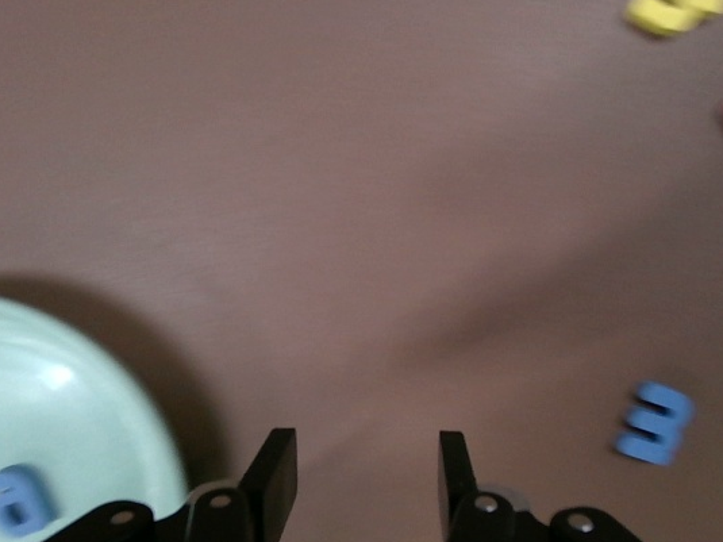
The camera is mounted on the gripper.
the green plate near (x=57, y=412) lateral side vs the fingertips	left
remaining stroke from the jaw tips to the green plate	8.0 centimeters
